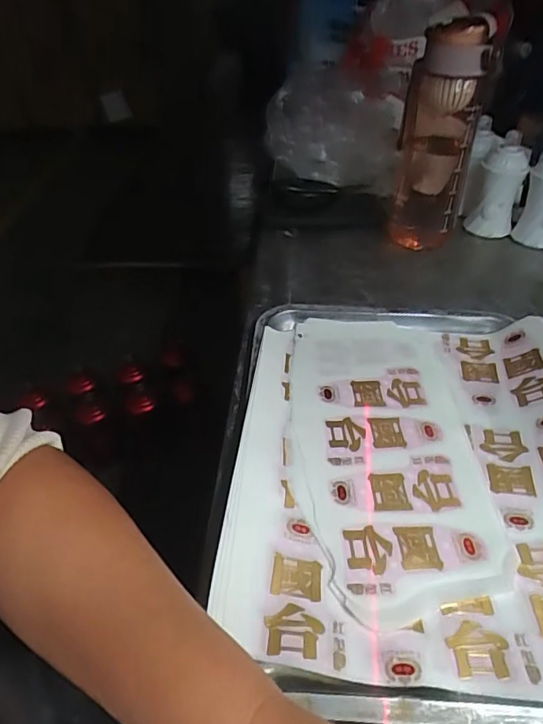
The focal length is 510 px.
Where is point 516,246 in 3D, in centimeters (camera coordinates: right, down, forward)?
(30.6, -14.4, 63.6)

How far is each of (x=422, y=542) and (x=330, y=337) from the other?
20.8 centimetres

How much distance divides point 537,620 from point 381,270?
40.4 cm

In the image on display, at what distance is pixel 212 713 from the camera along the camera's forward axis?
0.519 ft

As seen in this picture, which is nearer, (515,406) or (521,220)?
(515,406)

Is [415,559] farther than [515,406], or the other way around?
[515,406]

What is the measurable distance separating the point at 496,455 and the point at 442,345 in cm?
12.6

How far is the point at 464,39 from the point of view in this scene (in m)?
0.48

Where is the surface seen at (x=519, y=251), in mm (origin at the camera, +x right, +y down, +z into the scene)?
(307, -137, 632)

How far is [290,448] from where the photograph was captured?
0.38 meters

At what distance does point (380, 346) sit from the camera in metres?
0.47

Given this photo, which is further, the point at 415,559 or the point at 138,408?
the point at 138,408

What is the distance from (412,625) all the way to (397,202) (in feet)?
1.69

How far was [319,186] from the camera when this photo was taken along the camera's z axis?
0.75 m

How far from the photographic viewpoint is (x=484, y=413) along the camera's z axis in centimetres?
41.8

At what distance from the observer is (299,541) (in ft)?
1.09

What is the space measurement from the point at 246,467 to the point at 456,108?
44.5cm

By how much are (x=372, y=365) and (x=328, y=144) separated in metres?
0.42

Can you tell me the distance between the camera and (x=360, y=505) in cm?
35.4

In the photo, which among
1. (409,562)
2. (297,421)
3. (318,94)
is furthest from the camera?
(318,94)

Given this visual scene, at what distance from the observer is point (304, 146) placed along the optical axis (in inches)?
27.91

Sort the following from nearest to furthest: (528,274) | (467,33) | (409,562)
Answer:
(409,562)
(467,33)
(528,274)

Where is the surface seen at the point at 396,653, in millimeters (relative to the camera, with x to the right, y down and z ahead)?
(69, 162, 284)
